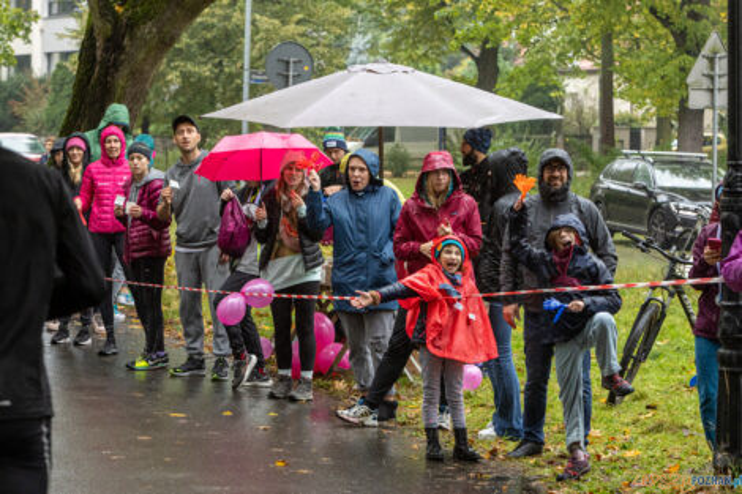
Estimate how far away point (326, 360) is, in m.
17.121
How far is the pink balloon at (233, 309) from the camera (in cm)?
1604.9
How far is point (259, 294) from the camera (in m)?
15.758
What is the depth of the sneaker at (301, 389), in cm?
1578.4
